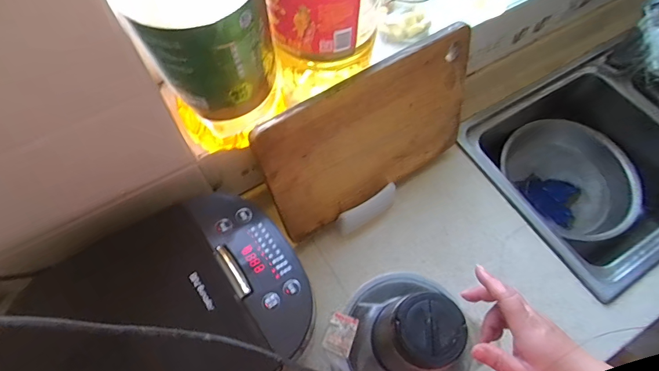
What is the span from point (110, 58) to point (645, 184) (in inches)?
45.30

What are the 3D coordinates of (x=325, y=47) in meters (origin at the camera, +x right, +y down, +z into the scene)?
(-0.005, -0.173, 0.494)

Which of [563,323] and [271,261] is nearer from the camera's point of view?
[271,261]

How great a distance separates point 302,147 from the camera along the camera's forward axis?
0.56 m

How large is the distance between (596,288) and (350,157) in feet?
1.67

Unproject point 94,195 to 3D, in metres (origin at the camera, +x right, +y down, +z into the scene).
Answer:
(-0.311, 0.014, 0.515)

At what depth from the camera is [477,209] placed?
2.495 ft

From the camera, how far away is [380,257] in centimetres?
72.0

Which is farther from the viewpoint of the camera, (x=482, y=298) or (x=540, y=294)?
(x=540, y=294)

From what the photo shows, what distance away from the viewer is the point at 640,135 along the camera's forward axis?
91.9 centimetres

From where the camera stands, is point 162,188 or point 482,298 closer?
point 482,298

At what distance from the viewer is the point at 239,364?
0.58 metres

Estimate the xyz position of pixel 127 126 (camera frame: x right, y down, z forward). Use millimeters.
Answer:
(-238, -69, 460)

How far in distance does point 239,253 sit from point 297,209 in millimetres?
170

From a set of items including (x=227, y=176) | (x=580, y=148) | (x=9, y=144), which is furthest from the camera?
(x=580, y=148)

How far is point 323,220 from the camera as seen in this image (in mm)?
693

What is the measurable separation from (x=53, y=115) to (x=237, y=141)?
0.694 ft

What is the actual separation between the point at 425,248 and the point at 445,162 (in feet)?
0.66

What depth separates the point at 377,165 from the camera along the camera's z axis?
27.08 inches

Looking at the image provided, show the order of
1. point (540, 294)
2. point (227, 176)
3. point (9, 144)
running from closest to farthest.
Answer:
point (9, 144) < point (227, 176) < point (540, 294)

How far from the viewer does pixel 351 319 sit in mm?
529

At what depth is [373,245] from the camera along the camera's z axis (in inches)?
28.38

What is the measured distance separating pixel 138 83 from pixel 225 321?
364mm
